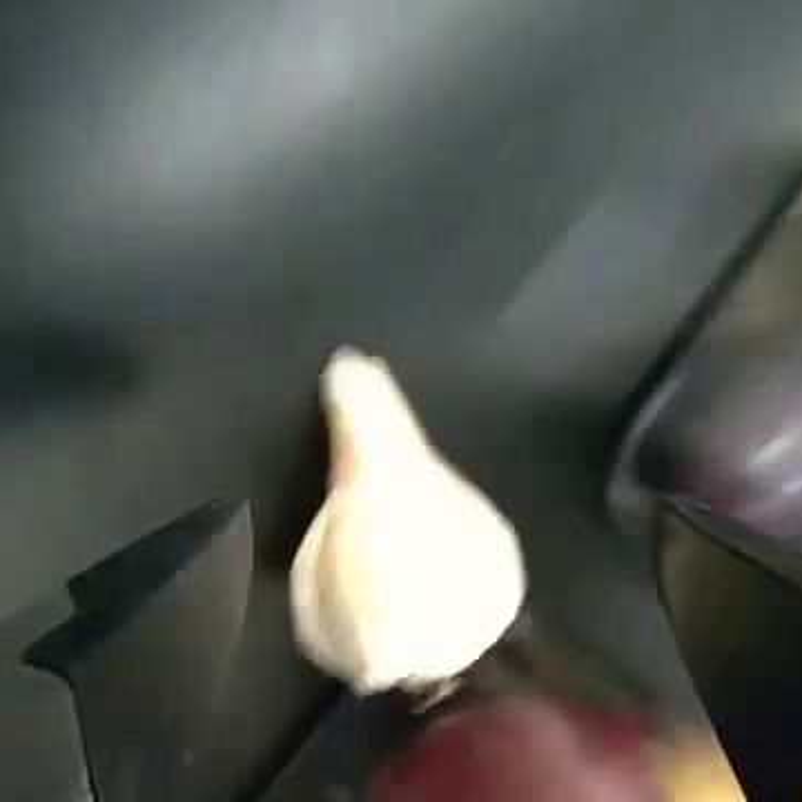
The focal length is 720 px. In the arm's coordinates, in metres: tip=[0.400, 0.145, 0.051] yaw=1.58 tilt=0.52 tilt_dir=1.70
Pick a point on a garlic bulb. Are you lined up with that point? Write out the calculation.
Garlic bulb: pixel (406, 569)
Spot straight below the gripper: (336, 446)
Error right in the image ≈ 0.008 m
Error up in the image ≈ -0.023 m
Image right, in the arm's axes = (cos(yaw), sin(yaw)) = (cos(1.58), sin(1.58)) = (-0.009, 1.000)
Image up, in the arm's axes = (-sin(yaw), cos(yaw)) = (-1.000, -0.009)
Move = error right × image right + error up × image up = 0.008 × (-0.009, 1.000) + (-0.023) × (-1.000, -0.009) = (0.023, 0.008) m
Goal = tip + move = (0.400, 0.145) + (0.023, 0.008) = (0.423, 0.153) m
Distance to move = √(0.023² + 0.008²) = 0.024 m
Lined up (within 0.02 m)? 0.024 ≥ 0.02, so no
